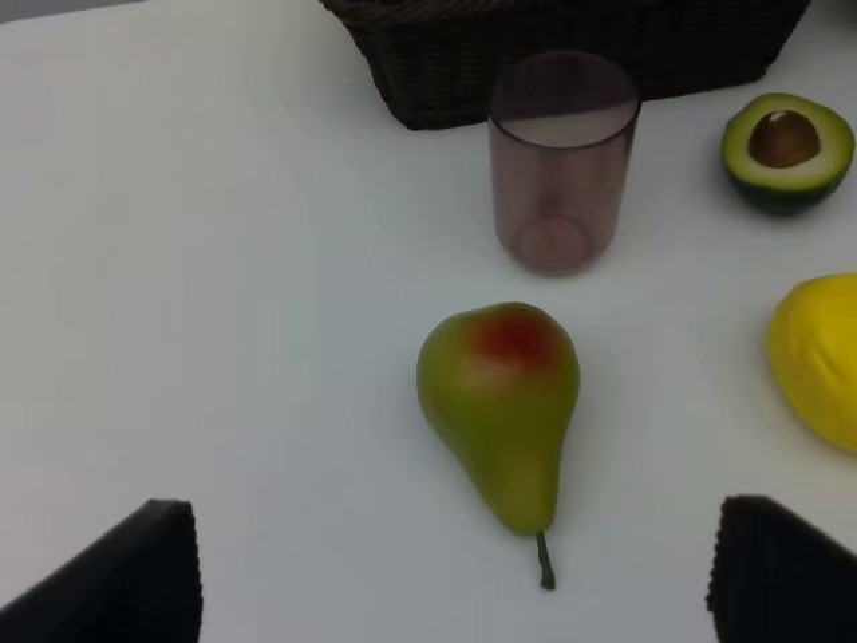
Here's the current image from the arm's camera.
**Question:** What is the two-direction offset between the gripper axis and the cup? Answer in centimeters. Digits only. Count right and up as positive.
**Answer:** [5.3, 0.3]

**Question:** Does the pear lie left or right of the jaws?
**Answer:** right

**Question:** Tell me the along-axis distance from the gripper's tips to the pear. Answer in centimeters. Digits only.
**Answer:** 19.2

